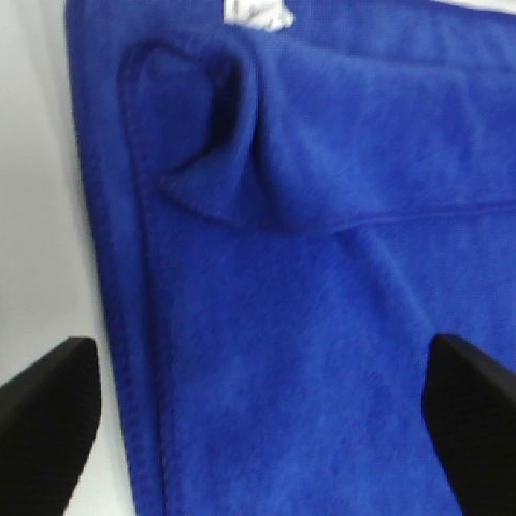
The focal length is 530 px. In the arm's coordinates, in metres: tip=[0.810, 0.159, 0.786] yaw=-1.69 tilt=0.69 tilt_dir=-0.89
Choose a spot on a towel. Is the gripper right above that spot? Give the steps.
Towel: at (350, 324)
Spot straight below the gripper: (165, 348)
Offset right in the image ≈ 0.079 m
Offset up in the image ≈ 0.007 m
Image right, in the arm's axes = (cos(yaw), sin(yaw)) = (cos(-1.69), sin(-1.69)) = (-0.119, -0.993)
Image up, in the arm's axes = (-sin(yaw), cos(yaw)) = (0.993, -0.119)
Move = offset right × image right + offset up × image up = 0.079 × (-0.119, -0.993) + 0.007 × (0.993, -0.119) = (-0.002, -0.079) m
Goal = tip + move = (0.810, 0.159) + (-0.002, -0.079) = (0.808, 0.080) m
Length of the move = √((-0.002)² + (-0.079)²) = 0.079 m
Lined up (within 0.02 m)? 0.079 ≥ 0.02, so no
